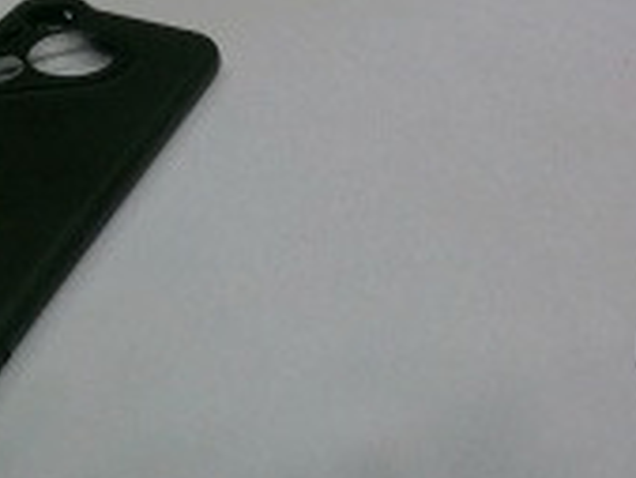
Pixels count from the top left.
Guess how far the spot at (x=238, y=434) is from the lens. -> 17.8 cm.
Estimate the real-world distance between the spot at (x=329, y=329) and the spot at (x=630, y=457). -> 6.7 cm.
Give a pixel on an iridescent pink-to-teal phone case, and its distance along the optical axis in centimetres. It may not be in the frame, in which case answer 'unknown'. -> unknown
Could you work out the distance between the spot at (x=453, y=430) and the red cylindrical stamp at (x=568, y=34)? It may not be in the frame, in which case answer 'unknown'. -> unknown
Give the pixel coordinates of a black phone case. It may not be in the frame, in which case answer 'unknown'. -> (x=16, y=193)
